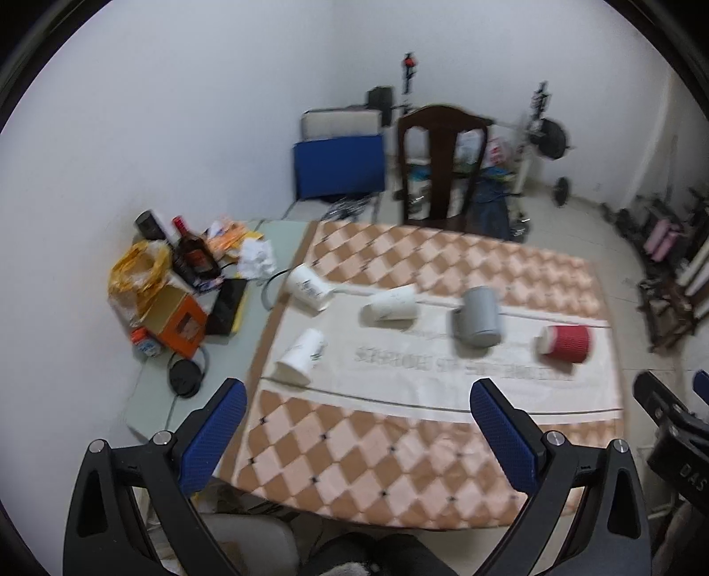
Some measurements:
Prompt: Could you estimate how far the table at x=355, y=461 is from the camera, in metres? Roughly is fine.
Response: about 0.41 m

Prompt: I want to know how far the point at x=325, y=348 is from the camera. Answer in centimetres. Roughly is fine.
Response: about 54 cm

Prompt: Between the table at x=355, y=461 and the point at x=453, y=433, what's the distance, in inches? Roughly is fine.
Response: about 7 in

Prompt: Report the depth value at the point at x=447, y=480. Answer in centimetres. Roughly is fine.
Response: about 38 cm

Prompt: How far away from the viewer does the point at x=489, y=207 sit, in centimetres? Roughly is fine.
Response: about 162 cm

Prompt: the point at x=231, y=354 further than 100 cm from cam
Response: nope

